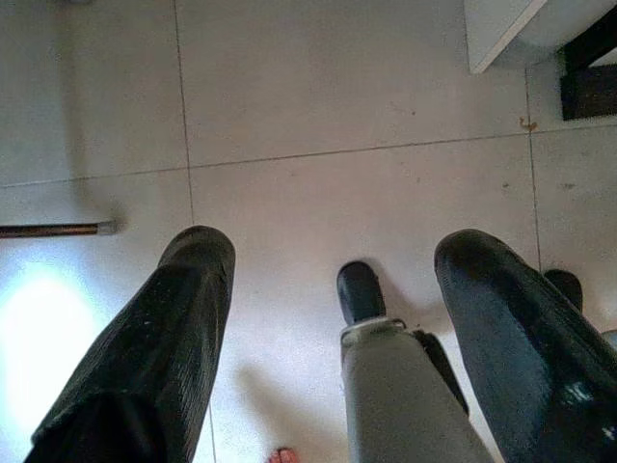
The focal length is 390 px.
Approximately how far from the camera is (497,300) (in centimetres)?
7.3

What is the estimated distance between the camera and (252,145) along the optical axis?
25.76 inches

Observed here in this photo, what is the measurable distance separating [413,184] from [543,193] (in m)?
0.214

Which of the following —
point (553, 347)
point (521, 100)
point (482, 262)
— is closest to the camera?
point (553, 347)

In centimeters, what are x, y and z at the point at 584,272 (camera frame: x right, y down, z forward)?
(44.3, 6.9, 63.5)

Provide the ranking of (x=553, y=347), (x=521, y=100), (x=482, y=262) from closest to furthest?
(x=553, y=347) < (x=482, y=262) < (x=521, y=100)

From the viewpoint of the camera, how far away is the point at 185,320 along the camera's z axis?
6.6 cm

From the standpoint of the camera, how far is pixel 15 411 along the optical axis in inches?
27.36

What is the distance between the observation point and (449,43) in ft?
2.104

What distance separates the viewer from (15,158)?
672mm

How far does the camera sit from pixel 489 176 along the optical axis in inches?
25.33

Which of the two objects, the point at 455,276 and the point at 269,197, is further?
the point at 269,197

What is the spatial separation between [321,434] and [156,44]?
27.99 inches

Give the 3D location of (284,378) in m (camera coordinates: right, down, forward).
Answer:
(-0.045, 0.254, 0.672)

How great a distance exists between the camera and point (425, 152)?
648 millimetres

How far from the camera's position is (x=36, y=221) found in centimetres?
67.3

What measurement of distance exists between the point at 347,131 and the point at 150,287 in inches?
24.21

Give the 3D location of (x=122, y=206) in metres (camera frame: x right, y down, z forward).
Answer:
(-0.317, -0.039, 0.662)

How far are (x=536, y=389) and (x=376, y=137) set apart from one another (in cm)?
61.9

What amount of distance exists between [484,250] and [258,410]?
0.675m

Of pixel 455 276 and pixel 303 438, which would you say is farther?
pixel 303 438

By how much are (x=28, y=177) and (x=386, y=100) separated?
2.035 feet
